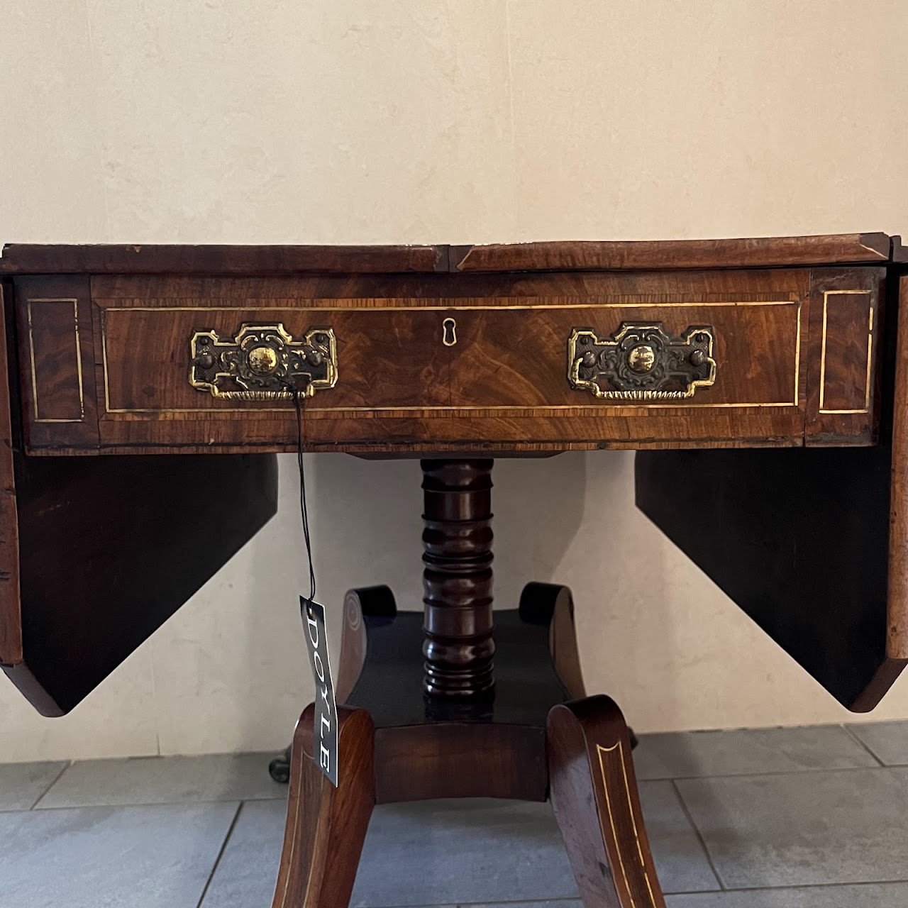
Okay, how far behind the wooden drawer at x=461, y=362 does the ring-turned column at x=457, y=577 sit? Give it in centimeters. Roughly is fine. Digits only. -> 29
Is the point at x=66, y=298 nearer the camera than the point at x=164, y=773 is? Reply YES or NO. -> YES
What depth would a depth sensor at the camera report for the black auction tag? Give it in centimeters. Roughly is fine. Digits only. -> 91
How far do you reckon the wooden drawer at x=461, y=362 is from the black auction tag at x=321, y=690? Give it in centimeters. Roughly is fine. Digits only. -> 26
How long would a straight line from the ring-turned column at x=457, y=577 to the point at x=66, y=298 be? Give it in centimeters. Roughly is fine. Digits only. -> 44
Tell me the distance from the viewpoint to the point at x=575, y=83. Give it in centimeters. Roughly is fine. Digits only. -> 138
